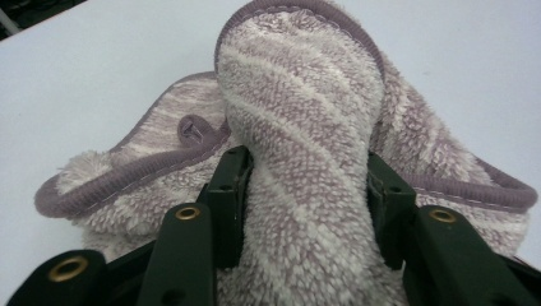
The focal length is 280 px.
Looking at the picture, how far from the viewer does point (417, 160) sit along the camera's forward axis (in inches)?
4.19

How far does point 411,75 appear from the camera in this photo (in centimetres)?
17.4

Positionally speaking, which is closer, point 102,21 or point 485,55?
point 485,55

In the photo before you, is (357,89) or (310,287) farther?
(357,89)

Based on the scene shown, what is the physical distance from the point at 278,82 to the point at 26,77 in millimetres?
195

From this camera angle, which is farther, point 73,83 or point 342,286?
point 73,83

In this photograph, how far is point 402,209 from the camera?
0.232 ft

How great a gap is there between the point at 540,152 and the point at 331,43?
0.131 meters

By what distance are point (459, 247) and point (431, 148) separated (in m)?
0.058

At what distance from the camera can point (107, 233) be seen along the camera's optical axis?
0.095 meters

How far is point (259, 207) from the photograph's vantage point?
0.077 metres

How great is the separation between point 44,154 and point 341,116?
16.0cm

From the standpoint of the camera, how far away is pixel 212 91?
0.162 m

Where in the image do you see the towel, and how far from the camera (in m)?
(306,147), 0.080 m

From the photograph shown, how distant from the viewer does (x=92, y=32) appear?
8.28 inches

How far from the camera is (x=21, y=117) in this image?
165 millimetres

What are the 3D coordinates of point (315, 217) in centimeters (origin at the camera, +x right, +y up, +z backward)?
(1.1, -1.6, -6.9)

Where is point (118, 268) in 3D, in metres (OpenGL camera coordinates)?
(-0.034, -0.026, -0.062)
